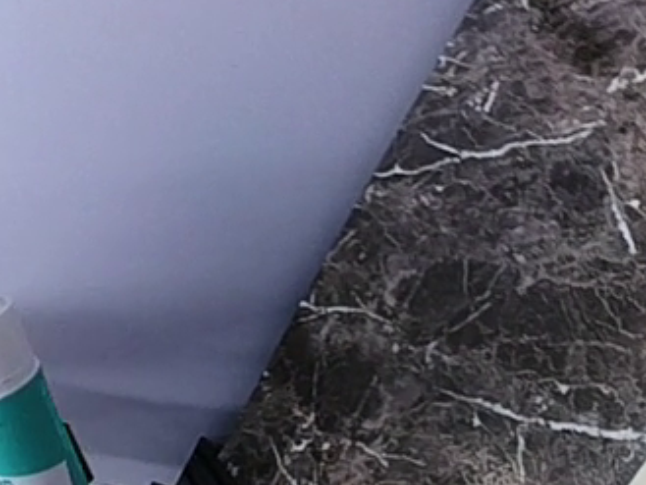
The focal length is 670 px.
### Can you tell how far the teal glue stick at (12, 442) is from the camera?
127 millimetres

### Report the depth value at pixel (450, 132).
659 millimetres

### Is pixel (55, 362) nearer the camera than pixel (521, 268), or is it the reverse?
Pixel (521, 268)

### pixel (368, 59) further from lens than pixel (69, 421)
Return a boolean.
True

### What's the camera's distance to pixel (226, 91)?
698 millimetres

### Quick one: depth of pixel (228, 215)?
713 millimetres

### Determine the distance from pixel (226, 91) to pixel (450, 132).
236 millimetres

